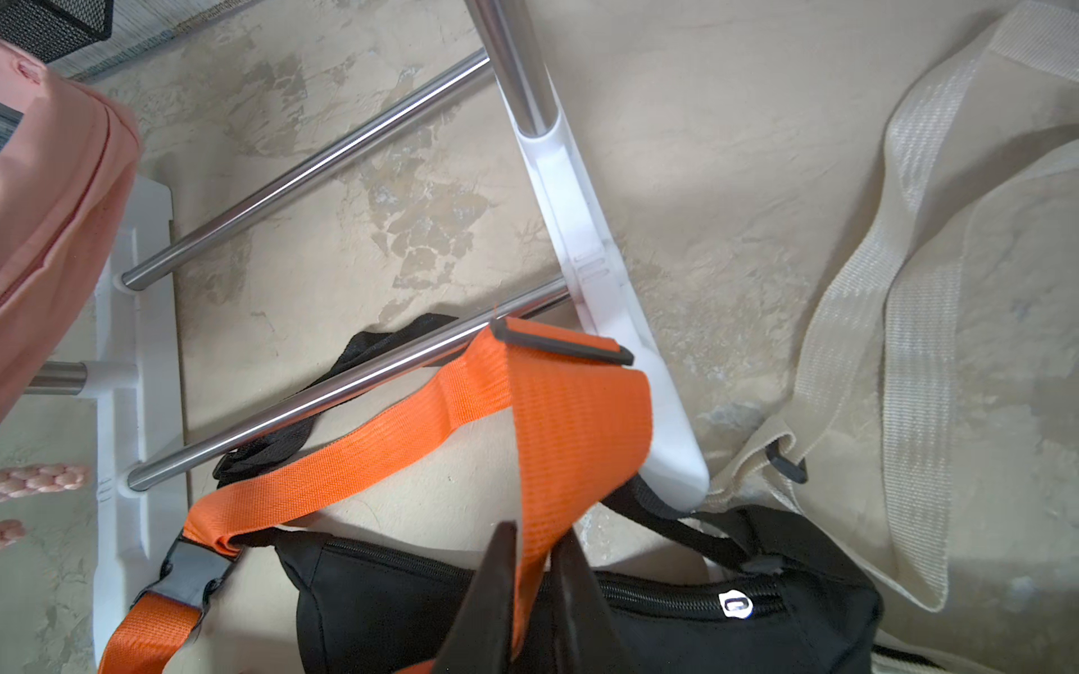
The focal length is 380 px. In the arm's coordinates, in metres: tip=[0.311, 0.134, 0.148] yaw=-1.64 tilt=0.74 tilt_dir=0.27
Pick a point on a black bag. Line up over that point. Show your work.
Black bag: at (380, 597)
Going straight down, the gripper lands at: (603, 480)
Gap right in the picture ~ -0.141 m
Gap up in the picture ~ -0.071 m
Picture right, in the arm's axes = (cos(yaw), sin(yaw)) = (cos(-1.64), sin(-1.64)) = (-0.069, -0.998)
Picture up, in the arm's axes = (-sin(yaw), cos(yaw)) = (0.998, -0.069)
Move = gap right * picture right + gap up * picture up = -0.141 * (-0.069, -0.998) + (-0.071) * (0.998, -0.069) = (-0.061, 0.146) m
New position = tip + move = (0.311, 0.134) + (-0.061, 0.146) = (0.250, 0.280) m
Length of the move = sqrt((-0.061)**2 + 0.146**2) = 0.158 m
Lined up to begin with (within 0.02 m)? 0.158 >= 0.02, so no
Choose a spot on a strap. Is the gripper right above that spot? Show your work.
Strap: at (919, 546)
Going straight down, the gripper lands at: (603, 480)
Gap right in the picture ~ 0.143 m
Gap up in the picture ~ -0.020 m
Picture right, in the arm's axes = (cos(yaw), sin(yaw)) = (cos(-1.64), sin(-1.64)) = (-0.069, -0.998)
Picture up, in the arm's axes = (-sin(yaw), cos(yaw)) = (0.998, -0.069)
Move = gap right * picture right + gap up * picture up = 0.143 * (-0.069, -0.998) + (-0.020) * (0.998, -0.069) = (-0.030, -0.141) m
New position = tip + move = (0.311, 0.134) + (-0.030, -0.141) = (0.281, -0.007) m
Length of the move = sqrt((-0.030)**2 + (-0.141)**2) = 0.144 m
Lined up (within 0.02 m)? 0.144 >= 0.02, so no
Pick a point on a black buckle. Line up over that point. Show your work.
Black buckle: at (792, 471)
Going straight down, the gripper lands at: (603, 480)
Gap right in the picture ~ 0.088 m
Gap up in the picture ~ 0.010 m
Picture right, in the arm's axes = (cos(yaw), sin(yaw)) = (cos(-1.64), sin(-1.64)) = (-0.069, -0.998)
Picture up, in the arm's axes = (-sin(yaw), cos(yaw)) = (0.998, -0.069)
Move = gap right * picture right + gap up * picture up = 0.088 * (-0.069, -0.998) + 0.010 * (0.998, -0.069) = (0.004, -0.089) m
New position = tip + move = (0.311, 0.134) + (0.004, -0.089) = (0.315, 0.045) m
Length of the move = sqrt(0.004**2 + (-0.089)**2) = 0.089 m
Lined up to begin with (within 0.02 m)? 0.089 >= 0.02, so no
